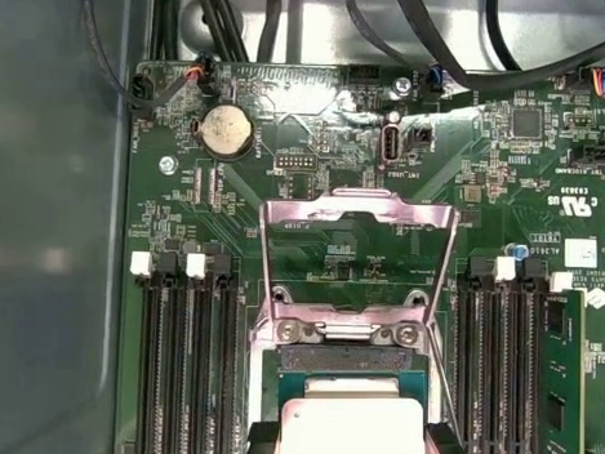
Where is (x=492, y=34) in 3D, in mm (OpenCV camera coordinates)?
(82, -84, 218)

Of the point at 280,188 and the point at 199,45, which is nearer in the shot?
the point at 280,188

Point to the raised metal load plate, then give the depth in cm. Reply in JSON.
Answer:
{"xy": [357, 244], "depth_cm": 20.6}

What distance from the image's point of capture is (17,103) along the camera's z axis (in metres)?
0.140

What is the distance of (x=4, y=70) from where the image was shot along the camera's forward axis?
134mm

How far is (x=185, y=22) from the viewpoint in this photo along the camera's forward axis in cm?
23.1

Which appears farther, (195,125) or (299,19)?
(299,19)

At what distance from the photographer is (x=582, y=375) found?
167 millimetres

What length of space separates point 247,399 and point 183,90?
12.7 cm

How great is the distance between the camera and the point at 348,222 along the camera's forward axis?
206 millimetres

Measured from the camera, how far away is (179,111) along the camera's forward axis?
0.695 feet

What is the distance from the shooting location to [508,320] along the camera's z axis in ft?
0.648

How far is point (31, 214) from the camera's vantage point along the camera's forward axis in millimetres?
148

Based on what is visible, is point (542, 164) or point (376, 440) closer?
point (376, 440)

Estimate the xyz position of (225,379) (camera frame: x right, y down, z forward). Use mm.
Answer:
(-30, 60, 201)

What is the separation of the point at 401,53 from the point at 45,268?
0.164 meters

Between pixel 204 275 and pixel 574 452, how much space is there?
0.144m

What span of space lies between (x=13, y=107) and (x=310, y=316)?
12.0 centimetres
